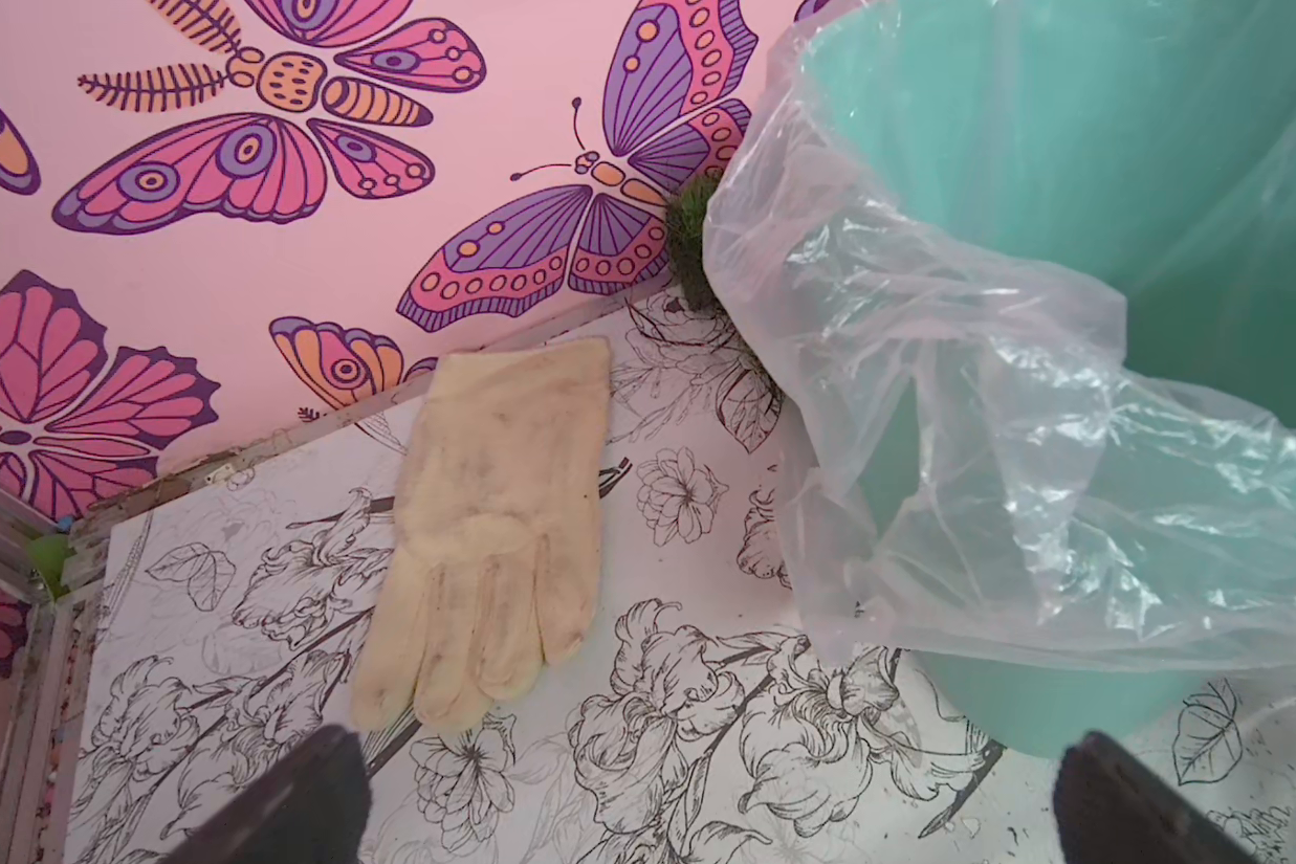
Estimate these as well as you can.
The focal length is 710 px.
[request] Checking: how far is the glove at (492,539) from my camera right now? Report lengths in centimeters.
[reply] Relative to the camera, the glove at (492,539) sits at a depth of 42.9 centimeters.
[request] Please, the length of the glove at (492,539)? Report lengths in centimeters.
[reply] The object referred to as the glove at (492,539) is roughly 24.5 centimeters long.
